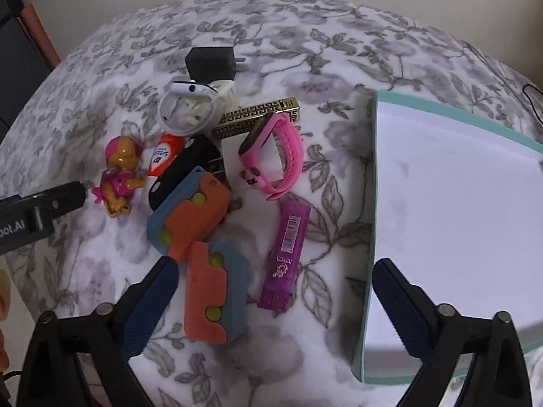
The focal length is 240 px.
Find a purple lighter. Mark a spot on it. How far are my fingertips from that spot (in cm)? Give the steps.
Where the fingertips would meet: pixel (275, 255), depth ≈ 12.9 cm
Purple lighter: pixel (278, 288), depth ≈ 14.9 cm
Ahead = object depth - fingertip depth = 14.9 - 12.9 = 2.0 cm
Right of the fingertips ≈ 0.2 cm
Down from the fingertips ≈ 2.9 cm
Distance = sqrt(ahead^2 + right^2 + down^2) = sqrt(2.0^2 + 0.2^2 + 2.9^2) = 3.5 cm
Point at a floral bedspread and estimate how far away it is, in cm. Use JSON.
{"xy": [322, 52], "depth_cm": 27.0}
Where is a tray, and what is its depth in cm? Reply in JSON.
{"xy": [471, 211], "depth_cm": 16.2}
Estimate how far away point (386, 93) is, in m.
0.19
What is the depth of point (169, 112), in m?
0.20
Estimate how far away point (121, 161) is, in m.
0.19
